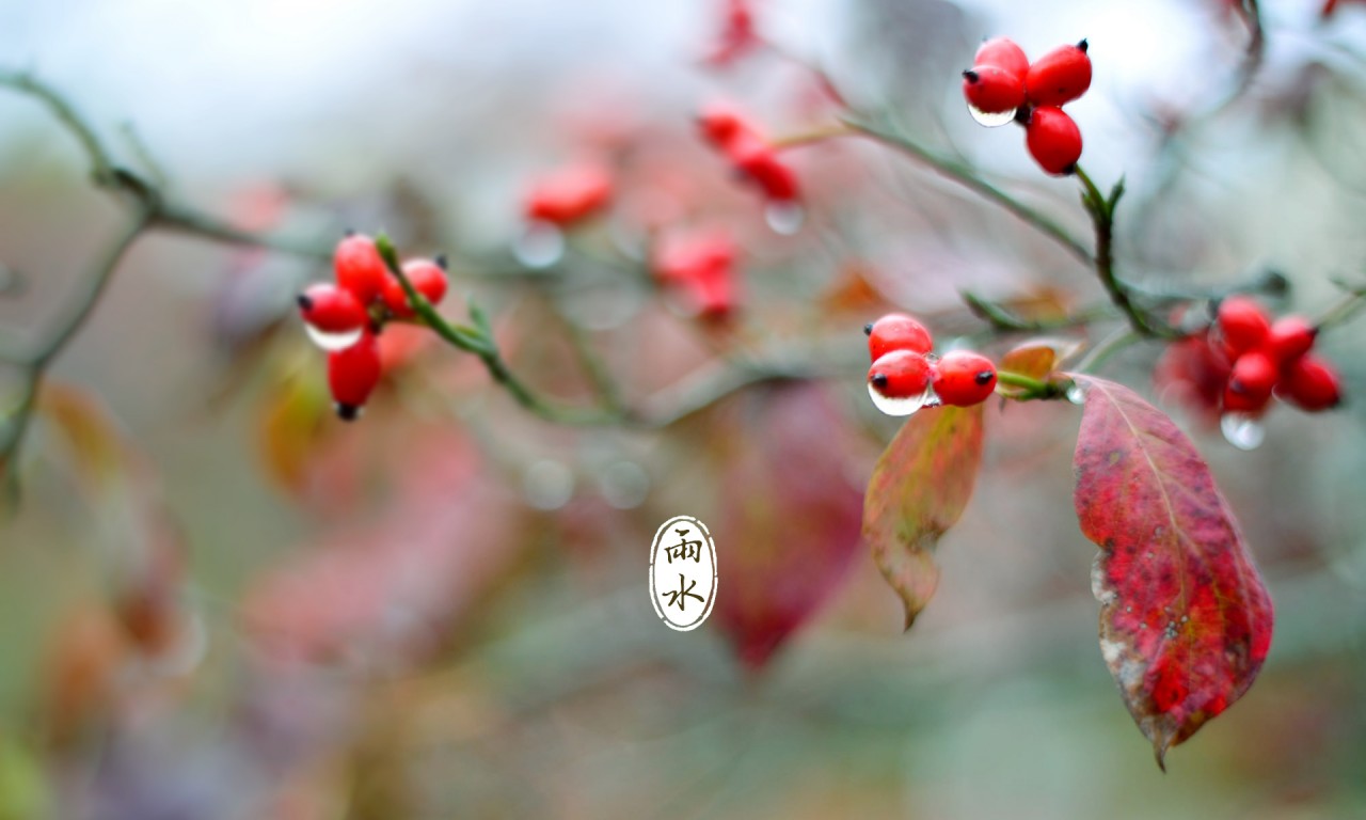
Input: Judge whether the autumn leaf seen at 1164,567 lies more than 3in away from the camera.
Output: yes
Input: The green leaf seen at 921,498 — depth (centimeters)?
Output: 18.7
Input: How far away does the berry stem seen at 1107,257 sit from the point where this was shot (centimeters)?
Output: 19.4
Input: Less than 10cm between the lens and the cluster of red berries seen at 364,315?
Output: no
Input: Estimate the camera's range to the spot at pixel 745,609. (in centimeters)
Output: 28.5
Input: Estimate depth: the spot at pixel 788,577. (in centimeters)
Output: 28.6
